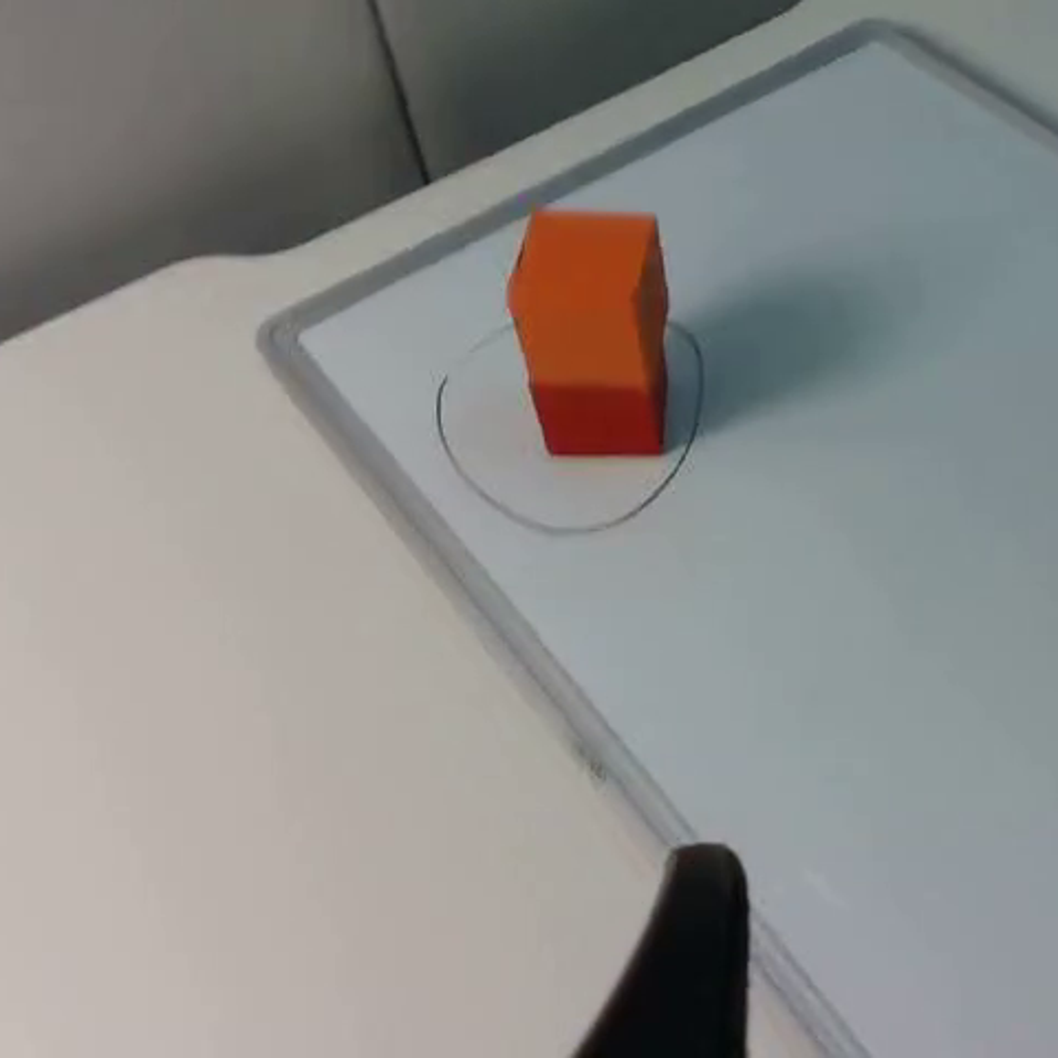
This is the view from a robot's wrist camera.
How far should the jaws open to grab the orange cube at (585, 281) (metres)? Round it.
0.06 metres
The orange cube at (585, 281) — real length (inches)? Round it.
4 inches
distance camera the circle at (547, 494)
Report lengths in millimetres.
569 millimetres
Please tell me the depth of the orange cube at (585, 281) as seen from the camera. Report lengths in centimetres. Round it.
50 centimetres
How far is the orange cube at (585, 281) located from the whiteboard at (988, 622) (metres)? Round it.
0.20 metres
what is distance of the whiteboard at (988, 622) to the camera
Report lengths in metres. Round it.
0.51 metres
